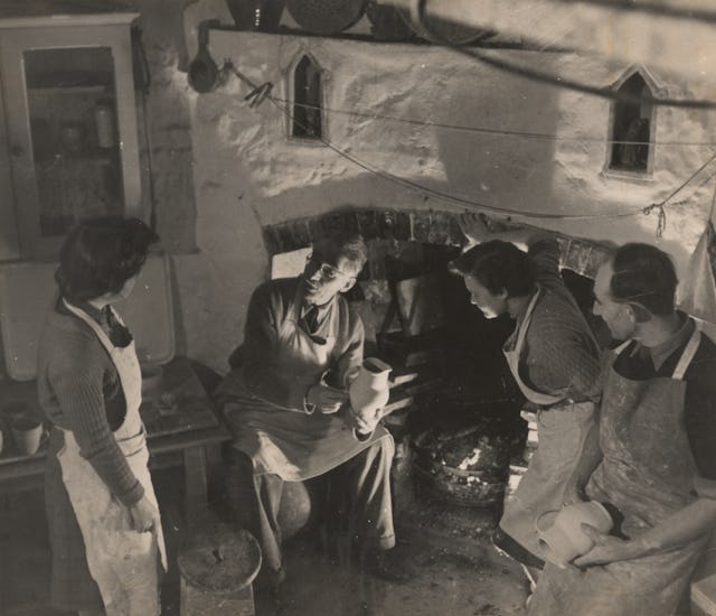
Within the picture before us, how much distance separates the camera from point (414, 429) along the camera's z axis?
3.25 meters

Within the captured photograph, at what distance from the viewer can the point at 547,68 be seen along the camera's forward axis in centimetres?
256

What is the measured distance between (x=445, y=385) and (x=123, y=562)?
133 cm

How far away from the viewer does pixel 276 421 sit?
2.97 metres

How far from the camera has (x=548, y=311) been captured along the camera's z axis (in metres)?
2.56

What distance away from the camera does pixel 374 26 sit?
103 inches

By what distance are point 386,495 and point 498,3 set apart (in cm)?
164

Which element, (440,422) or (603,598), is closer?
(603,598)

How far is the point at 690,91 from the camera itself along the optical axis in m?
2.43

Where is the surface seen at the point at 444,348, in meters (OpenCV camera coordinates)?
(0.33, 0.15, 3.36)

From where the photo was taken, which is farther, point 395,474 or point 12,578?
point 395,474

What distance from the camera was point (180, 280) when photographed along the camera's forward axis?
2.81 meters

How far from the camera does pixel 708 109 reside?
243 cm

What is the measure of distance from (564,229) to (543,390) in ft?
1.67

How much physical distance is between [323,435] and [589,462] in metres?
0.94

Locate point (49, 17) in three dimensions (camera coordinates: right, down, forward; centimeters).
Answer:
(-82, -77, 237)

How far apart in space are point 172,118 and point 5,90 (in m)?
0.48

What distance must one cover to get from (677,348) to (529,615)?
3.37 feet

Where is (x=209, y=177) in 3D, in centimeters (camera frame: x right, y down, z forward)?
(-46, -41, 277)

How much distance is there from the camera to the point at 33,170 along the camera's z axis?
8.00ft

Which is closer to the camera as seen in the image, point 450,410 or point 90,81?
point 90,81
